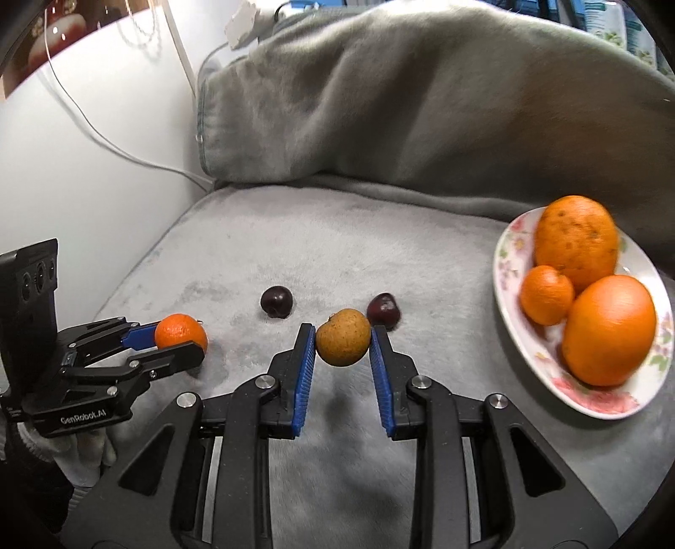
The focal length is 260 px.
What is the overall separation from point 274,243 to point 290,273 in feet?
0.17

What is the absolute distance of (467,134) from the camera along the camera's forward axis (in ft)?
0.59

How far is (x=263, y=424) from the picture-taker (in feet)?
0.21

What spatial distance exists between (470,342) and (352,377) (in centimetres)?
7.8

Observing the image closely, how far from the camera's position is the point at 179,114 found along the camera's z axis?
31.0 cm

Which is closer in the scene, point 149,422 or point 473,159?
point 149,422

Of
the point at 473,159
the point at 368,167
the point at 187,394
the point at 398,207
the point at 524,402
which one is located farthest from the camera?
the point at 368,167

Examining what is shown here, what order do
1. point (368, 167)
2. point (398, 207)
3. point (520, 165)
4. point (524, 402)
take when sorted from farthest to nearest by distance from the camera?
1. point (368, 167)
2. point (398, 207)
3. point (520, 165)
4. point (524, 402)

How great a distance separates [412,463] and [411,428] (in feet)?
0.23

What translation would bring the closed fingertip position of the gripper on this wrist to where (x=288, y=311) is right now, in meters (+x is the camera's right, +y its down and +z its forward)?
(-0.040, -0.003, 0.063)

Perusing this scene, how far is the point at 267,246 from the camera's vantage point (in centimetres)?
25.7

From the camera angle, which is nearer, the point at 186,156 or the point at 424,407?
the point at 424,407

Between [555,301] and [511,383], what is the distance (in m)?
0.05

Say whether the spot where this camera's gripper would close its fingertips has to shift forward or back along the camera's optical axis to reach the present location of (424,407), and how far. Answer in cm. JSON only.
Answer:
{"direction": "back", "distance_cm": 6.0}

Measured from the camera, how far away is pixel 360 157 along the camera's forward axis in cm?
26.8

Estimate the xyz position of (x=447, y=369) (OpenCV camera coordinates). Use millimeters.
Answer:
(65, 62, 138)

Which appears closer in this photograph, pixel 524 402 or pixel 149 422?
pixel 524 402

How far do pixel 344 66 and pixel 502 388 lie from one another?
27.3 cm

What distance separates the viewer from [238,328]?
195 mm

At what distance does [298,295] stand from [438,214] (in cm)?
15.1

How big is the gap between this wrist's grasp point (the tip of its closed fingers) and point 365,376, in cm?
3.9

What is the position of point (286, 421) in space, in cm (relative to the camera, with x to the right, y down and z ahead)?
(-1.6, 4.5, 6.5)

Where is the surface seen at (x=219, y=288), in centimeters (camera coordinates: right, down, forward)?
(-11.6, 2.1, 23.2)

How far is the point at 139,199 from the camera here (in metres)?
0.30

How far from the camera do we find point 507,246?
156 millimetres

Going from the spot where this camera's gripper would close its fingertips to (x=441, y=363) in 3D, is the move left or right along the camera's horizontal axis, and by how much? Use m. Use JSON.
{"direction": "right", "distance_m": 0.061}

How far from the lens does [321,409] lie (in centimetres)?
13.9
